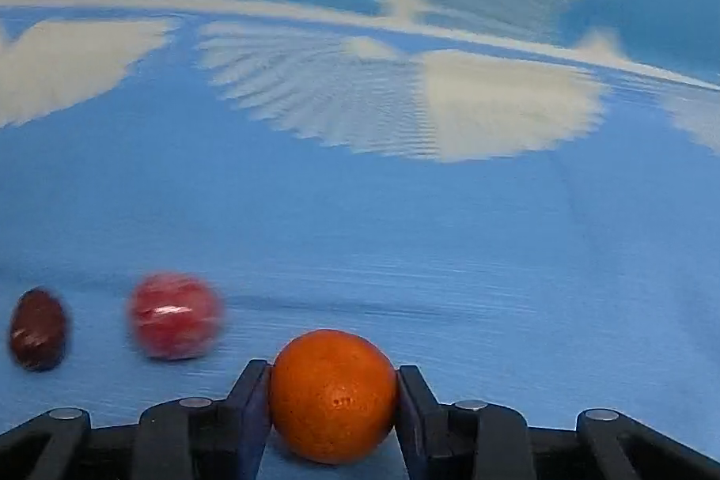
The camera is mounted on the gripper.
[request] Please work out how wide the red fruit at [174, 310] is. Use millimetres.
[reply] 32
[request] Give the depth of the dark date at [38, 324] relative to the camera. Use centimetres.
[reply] 18.7
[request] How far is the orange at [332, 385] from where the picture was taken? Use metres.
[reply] 0.130
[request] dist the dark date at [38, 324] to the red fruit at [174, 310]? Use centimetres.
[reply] 5.2
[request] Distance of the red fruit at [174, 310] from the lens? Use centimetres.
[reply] 18.8
